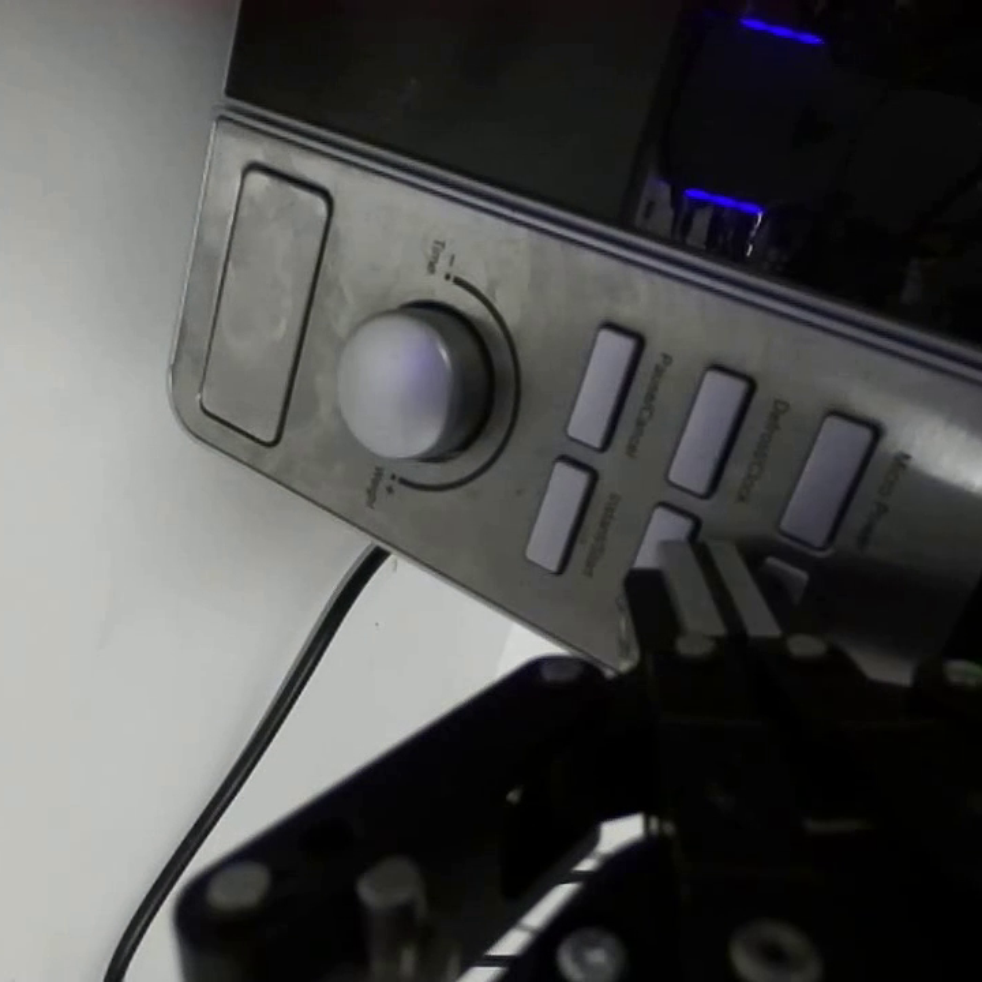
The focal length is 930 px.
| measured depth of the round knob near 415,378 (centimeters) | 18 |
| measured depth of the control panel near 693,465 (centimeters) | 17 |
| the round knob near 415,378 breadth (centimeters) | 3 |
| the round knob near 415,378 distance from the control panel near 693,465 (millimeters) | 56 |
